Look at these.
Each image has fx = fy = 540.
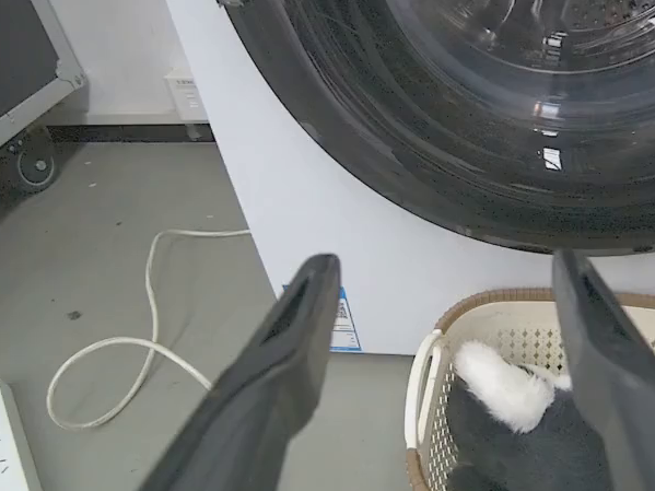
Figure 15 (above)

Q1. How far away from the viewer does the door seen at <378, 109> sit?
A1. About 14.9 inches

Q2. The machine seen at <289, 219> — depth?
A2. About 20.4 inches

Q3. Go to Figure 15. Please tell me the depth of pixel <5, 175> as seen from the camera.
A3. About 45.2 inches

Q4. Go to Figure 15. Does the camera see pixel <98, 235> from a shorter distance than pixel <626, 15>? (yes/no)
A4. No

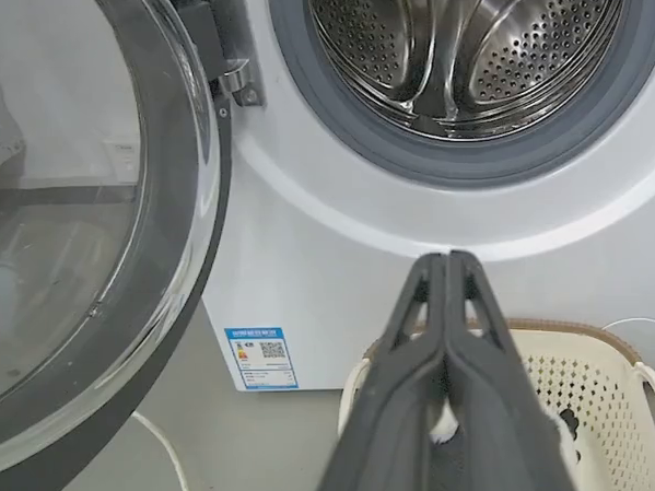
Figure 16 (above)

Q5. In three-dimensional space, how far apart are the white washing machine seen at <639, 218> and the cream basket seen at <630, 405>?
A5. About 7.6 inches

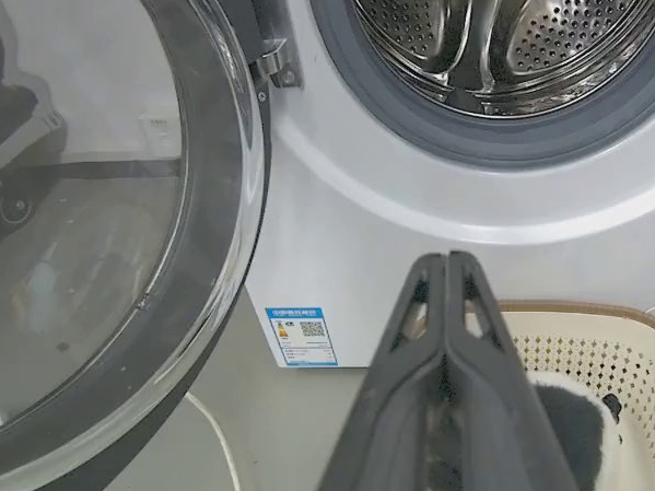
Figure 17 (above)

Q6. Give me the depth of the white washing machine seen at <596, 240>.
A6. About 19.3 inches

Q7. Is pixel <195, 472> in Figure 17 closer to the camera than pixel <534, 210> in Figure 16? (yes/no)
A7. No

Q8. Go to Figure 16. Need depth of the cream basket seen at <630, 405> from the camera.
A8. About 19.5 inches

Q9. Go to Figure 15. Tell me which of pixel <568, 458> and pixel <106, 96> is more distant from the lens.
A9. Pixel <106, 96>

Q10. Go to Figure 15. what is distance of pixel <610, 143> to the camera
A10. About 13.7 inches

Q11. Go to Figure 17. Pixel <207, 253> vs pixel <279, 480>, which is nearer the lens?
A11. Pixel <207, 253>

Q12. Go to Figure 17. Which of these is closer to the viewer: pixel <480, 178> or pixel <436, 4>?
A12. Pixel <480, 178>

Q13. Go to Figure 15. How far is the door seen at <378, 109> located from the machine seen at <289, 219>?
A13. About 6.7 inches

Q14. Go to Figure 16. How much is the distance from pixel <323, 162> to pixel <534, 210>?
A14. About 8.4 inches

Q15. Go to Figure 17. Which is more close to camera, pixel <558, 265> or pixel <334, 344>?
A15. Pixel <558, 265>

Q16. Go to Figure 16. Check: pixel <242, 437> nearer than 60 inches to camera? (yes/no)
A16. Yes

